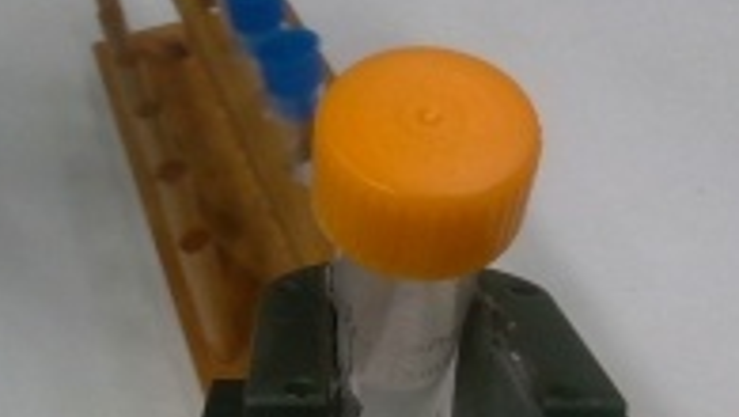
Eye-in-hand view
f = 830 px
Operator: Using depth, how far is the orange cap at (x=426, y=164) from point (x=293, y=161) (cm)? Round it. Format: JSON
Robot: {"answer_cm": 17}
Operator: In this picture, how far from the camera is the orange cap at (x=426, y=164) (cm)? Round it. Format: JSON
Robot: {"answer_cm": 6}
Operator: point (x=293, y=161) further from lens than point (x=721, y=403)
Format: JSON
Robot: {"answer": false}
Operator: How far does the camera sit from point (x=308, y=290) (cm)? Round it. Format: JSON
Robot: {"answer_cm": 10}
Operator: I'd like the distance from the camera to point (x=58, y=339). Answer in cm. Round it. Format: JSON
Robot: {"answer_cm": 29}
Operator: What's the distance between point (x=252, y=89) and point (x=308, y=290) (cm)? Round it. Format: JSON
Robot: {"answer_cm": 17}
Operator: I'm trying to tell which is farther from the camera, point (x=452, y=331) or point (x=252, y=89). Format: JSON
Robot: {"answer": "point (x=252, y=89)"}
